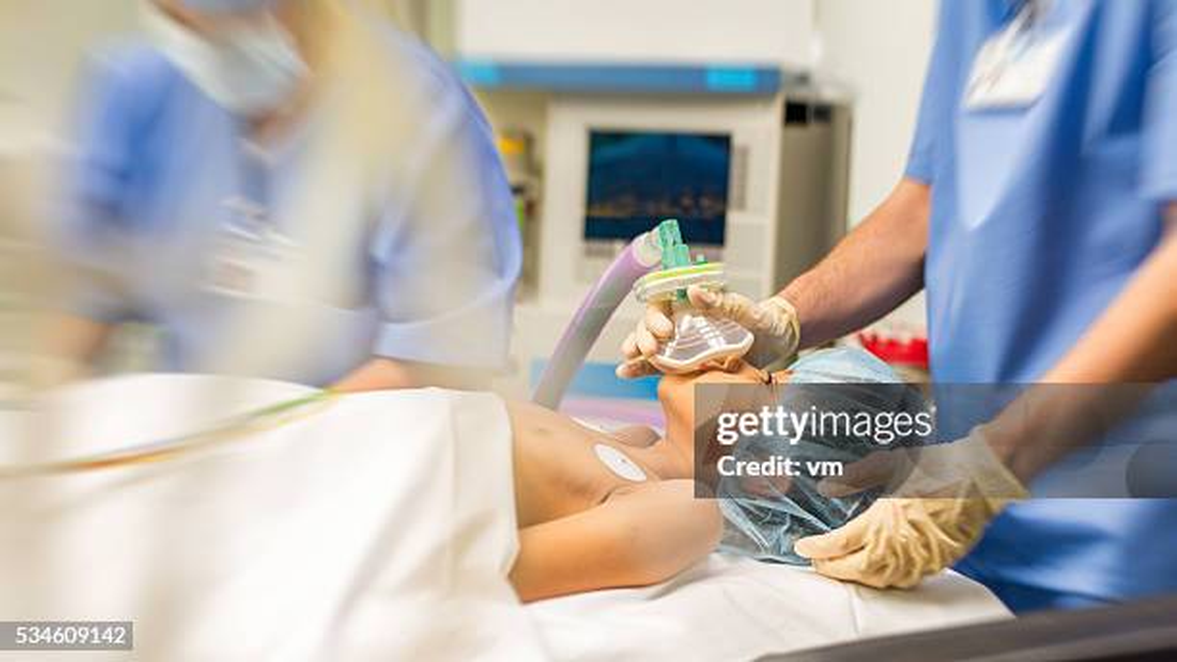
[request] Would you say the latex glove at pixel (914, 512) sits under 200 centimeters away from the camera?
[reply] yes
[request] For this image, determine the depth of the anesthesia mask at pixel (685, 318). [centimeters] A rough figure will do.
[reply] 156
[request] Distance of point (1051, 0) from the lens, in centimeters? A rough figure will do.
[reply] 156
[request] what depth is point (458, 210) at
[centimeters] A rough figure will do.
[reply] 140
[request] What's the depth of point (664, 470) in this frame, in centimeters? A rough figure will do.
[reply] 153
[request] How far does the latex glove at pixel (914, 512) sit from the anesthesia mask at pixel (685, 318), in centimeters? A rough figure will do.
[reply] 25
